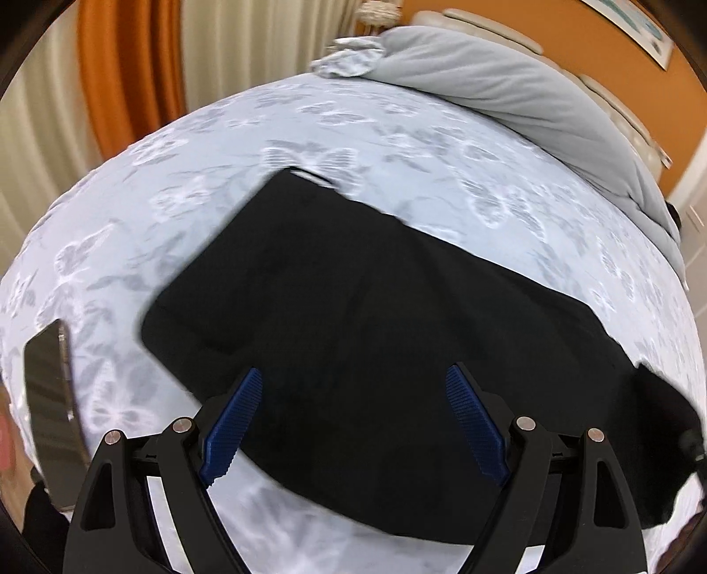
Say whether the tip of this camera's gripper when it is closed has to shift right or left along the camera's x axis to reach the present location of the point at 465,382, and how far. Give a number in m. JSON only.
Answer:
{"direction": "right", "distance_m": 0.043}

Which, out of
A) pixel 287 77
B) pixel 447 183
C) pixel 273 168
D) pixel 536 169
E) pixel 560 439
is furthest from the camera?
pixel 287 77

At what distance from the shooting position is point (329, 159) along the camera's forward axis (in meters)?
0.304

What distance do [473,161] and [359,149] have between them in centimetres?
20.0

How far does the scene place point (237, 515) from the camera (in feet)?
0.364

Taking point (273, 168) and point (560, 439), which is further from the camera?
point (273, 168)

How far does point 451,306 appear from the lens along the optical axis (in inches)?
7.66

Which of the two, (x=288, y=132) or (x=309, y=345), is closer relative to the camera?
(x=309, y=345)

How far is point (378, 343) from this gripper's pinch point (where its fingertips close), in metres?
0.046

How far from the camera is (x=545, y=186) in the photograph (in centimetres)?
41.9

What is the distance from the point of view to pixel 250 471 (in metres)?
0.129

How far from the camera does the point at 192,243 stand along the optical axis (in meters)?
0.205

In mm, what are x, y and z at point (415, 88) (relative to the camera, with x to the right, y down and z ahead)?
(169, -588, 596)

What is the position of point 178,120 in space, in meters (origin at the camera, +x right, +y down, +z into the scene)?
(-0.323, -0.324, 0.346)

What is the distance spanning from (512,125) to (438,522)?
2.918 feet

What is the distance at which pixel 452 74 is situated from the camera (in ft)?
1.695

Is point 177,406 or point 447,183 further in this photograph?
point 447,183

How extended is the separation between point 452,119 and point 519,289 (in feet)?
1.659

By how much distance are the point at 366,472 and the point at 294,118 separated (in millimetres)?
466

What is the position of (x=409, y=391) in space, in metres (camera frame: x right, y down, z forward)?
(0.034, 0.059, 0.160)

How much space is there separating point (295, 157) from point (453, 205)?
0.196 metres

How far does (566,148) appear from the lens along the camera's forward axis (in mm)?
530

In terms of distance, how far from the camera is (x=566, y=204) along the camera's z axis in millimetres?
402

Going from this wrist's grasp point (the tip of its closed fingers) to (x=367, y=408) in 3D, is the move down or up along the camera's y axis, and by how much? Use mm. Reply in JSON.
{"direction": "down", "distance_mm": 31}

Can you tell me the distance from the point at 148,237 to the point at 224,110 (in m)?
0.336

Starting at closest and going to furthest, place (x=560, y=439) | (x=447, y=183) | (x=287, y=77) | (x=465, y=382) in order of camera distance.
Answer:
(x=560, y=439), (x=465, y=382), (x=447, y=183), (x=287, y=77)

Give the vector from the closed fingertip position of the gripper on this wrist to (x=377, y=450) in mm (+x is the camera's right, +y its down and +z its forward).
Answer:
(13, 54, 10)
